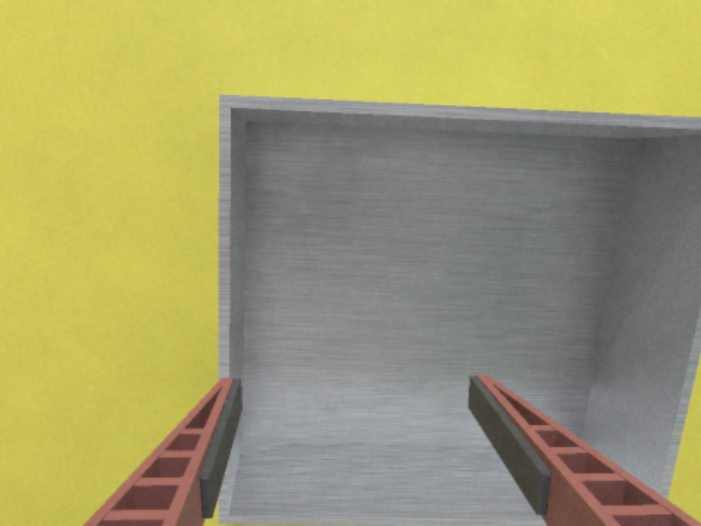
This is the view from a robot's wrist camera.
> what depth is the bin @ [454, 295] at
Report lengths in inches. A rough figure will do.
About 9in.
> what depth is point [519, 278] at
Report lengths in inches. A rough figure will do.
About 9in.
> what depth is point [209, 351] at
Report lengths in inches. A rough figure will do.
About 8in.
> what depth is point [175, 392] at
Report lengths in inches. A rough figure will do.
About 8in.
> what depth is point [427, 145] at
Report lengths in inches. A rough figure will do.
About 8in.
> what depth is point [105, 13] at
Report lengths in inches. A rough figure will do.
About 7in.
